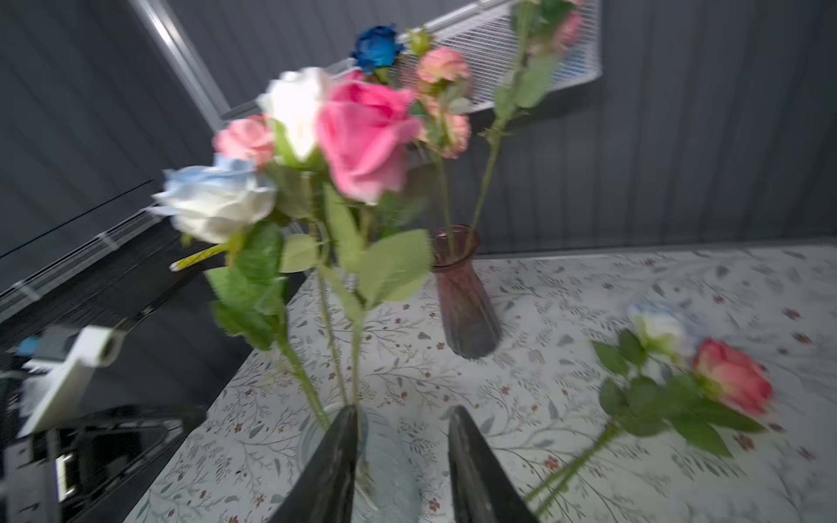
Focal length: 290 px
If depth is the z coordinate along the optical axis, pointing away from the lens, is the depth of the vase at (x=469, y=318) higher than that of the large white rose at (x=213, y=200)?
yes

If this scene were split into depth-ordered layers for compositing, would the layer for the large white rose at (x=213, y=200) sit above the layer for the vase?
yes

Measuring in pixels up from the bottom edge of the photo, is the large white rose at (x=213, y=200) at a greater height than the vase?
yes

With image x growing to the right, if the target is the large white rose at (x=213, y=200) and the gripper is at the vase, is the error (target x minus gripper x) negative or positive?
negative

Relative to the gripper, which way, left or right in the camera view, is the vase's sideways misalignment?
right

